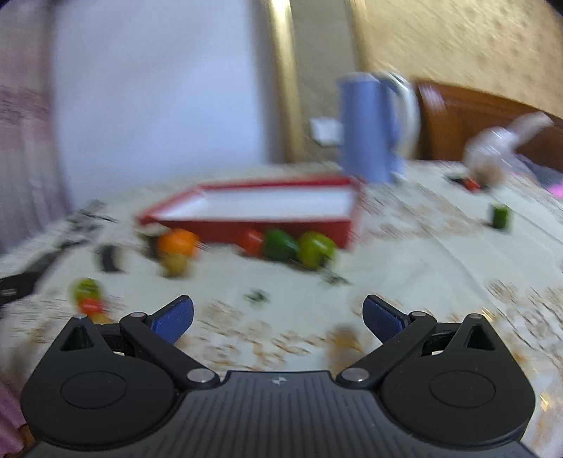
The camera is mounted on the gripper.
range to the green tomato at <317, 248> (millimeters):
228
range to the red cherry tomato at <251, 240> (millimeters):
275
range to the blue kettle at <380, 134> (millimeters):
469
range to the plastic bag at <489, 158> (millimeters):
369
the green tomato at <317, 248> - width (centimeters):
3.3
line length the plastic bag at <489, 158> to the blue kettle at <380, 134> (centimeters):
23.3
